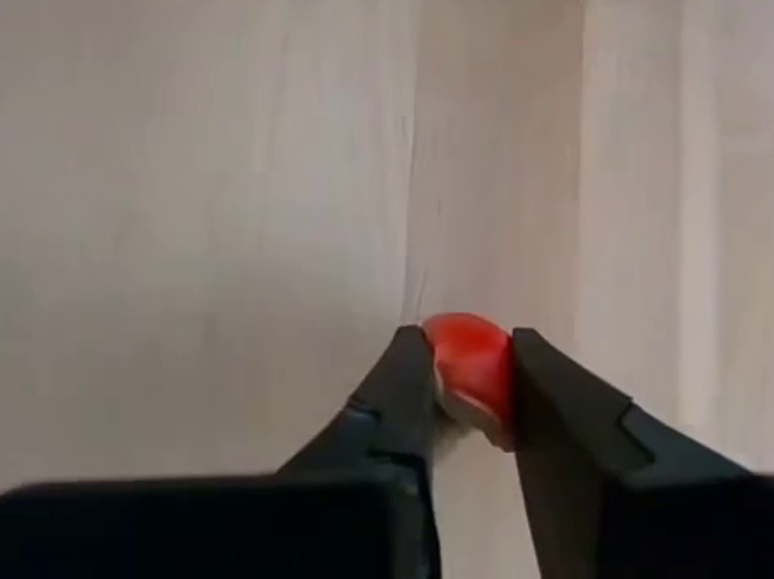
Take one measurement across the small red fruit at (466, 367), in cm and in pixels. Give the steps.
True span ≈ 2.1 cm
Edges: (466, 312), (468, 426)
Span in pixels = √((468 - 466)² + (426 - 312)²) = 114 px
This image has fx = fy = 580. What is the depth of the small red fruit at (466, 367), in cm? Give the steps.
Depth = focal length · true span / span in pixels = 580 · 2.1 / 114 = 10.7 cm
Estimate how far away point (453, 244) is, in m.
0.15
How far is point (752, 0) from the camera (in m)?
0.18
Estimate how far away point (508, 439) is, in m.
0.10
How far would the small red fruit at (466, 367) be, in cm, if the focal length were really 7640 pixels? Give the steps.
Depth = focal length · true span / span in pixels = 7640 · 2.1 / 114 = 140.7 cm
